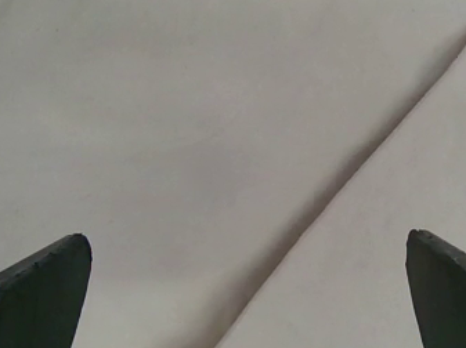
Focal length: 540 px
depth of the wrap sheet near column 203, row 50 10.0 in
Do we move right or left to line up with the wrap sheet? left
